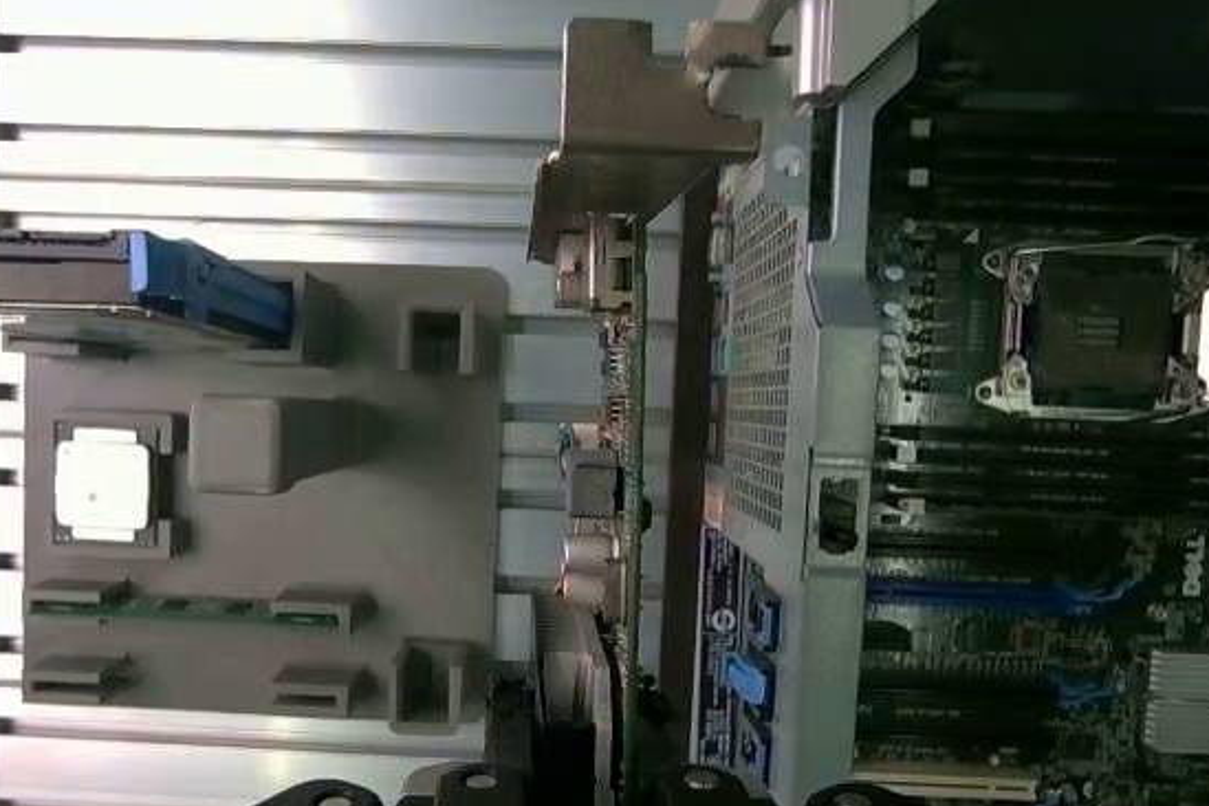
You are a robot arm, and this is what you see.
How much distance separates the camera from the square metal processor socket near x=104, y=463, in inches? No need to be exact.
15 in.
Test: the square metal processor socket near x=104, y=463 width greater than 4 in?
No.
